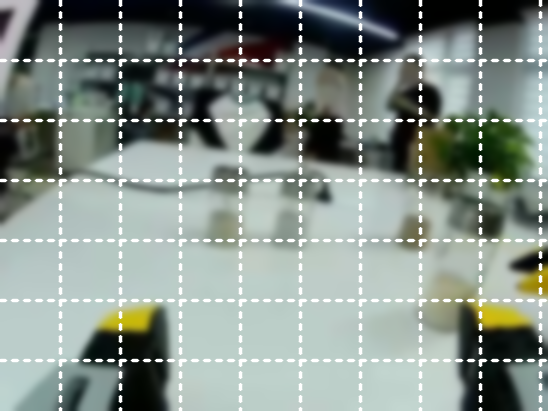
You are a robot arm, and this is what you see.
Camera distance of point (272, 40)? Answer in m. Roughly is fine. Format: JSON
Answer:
{"answer_m": 4.5}
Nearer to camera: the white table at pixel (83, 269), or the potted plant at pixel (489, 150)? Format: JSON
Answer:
{"answer": "white table"}
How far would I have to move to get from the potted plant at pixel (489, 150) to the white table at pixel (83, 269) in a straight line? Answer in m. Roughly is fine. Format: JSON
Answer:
{"answer_m": 1.0}
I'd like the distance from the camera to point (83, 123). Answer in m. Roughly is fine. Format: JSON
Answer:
{"answer_m": 2.5}
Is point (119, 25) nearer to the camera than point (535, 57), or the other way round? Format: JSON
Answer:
{"answer": "point (535, 57)"}
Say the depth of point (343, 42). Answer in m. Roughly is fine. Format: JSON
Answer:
{"answer_m": 4.5}
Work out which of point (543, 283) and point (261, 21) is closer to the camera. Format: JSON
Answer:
{"answer": "point (543, 283)"}
